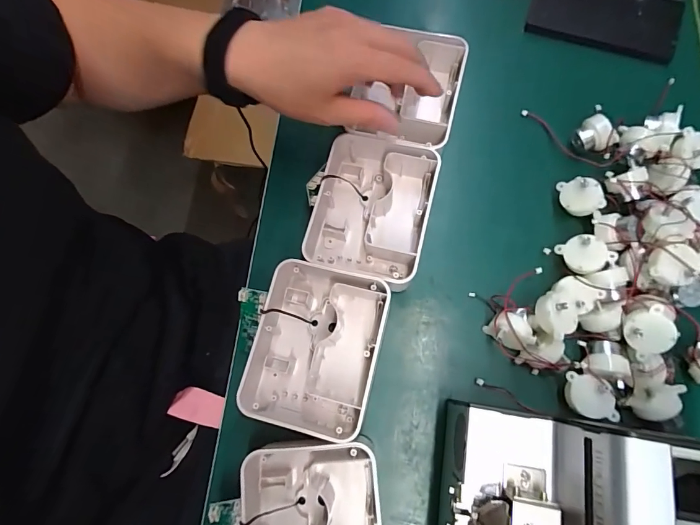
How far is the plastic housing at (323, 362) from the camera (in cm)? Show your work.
Edges: (334, 268), (294, 430)
Actual size ≈ 13.8 cm
Size in pixels = √((334 - 294)² + (430 - 268)²) = 167 px
Focal length ≈ 400 px
Depth = focal length · actual size / size in pixels = 400 · 13.8 / 167 = 33.1 cm
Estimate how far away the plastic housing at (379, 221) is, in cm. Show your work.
Edges: (392, 138), (355, 272)
Actual size ≈ 12.6 cm
Size in pixels = √((392 - 355)² + (272 - 138)²) = 139 px
Depth = focal length · actual size / size in pixels = 400 · 12.6 / 139 = 36.3 cm
